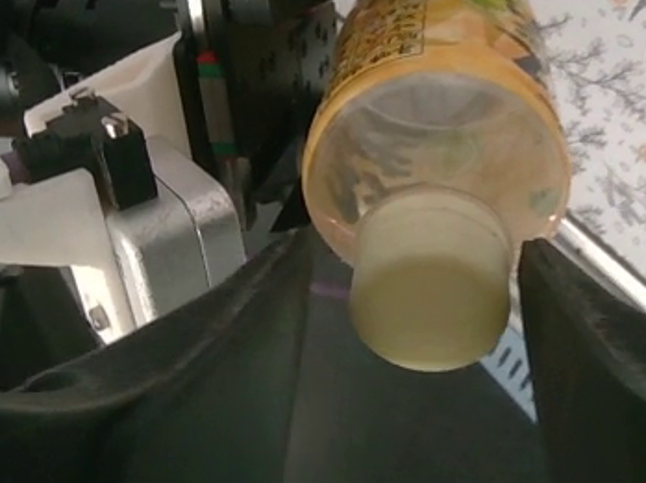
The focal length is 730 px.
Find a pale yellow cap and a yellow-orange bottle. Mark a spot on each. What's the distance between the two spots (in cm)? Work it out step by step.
Pale yellow cap: at (426, 289), depth ≈ 13.2 cm
Yellow-orange bottle: at (435, 67), depth ≈ 15.0 cm
Gap in the image plane ≈ 4.2 cm
Depth gap = 15.0 - 13.2 = 1.8 cm
Straight-line distance = √(gap in the image plane² + depth gap²) = √(4.2² + 1.8²) = 4.6 cm
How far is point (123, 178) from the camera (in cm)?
15.6
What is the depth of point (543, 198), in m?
0.157
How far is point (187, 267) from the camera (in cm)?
16.1
